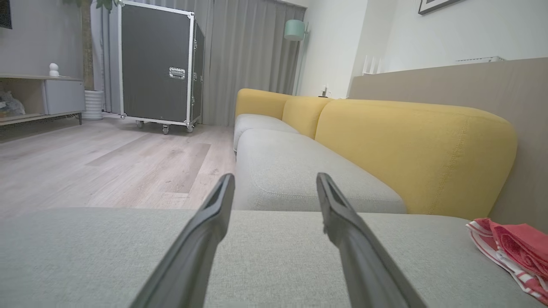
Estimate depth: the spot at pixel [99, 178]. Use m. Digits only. 1.20
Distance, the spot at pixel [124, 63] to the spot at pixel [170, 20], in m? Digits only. 0.65
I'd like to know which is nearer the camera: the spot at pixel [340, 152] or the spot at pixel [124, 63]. spot at pixel [340, 152]
